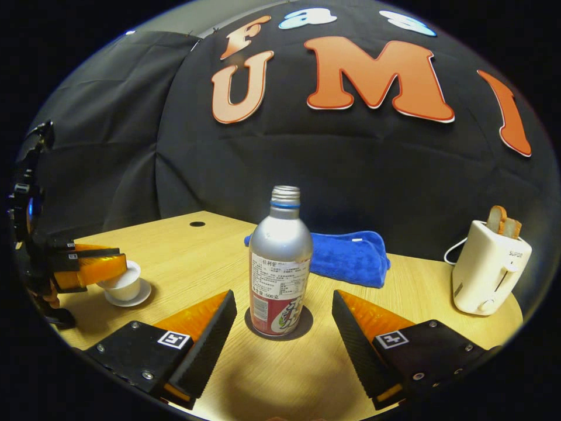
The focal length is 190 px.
What's the distance to pixel (231, 179) from the camera position? No need to be exact.
633 millimeters.
What's the distance to pixel (232, 286) from the camera position? No need to be exact.
312 millimeters.
What's the distance to pixel (394, 319) from the camera position? No need to be exact.
81 millimeters.
What's the distance to pixel (326, 77) from the camera position? No need to be exact.
367 millimeters.
What's the distance to pixel (311, 299) from the camera position? No need to be exact.
302 millimeters.
What's the distance to pixel (199, 245) from the camera position? No need to be exact.
471 millimeters.
